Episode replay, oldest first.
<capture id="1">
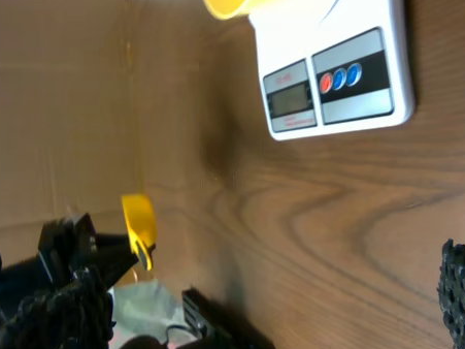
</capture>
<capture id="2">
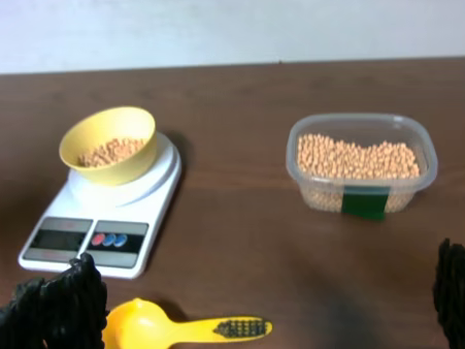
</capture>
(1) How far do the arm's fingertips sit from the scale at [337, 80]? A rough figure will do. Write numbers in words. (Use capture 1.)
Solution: eighteen centimetres
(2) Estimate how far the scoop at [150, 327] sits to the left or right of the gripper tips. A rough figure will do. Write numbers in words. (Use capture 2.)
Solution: ten centimetres left
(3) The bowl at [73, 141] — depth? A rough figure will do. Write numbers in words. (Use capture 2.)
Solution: forty-three centimetres
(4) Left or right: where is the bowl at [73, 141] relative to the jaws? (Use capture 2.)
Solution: left
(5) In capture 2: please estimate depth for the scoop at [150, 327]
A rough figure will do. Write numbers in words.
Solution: thirty-one centimetres
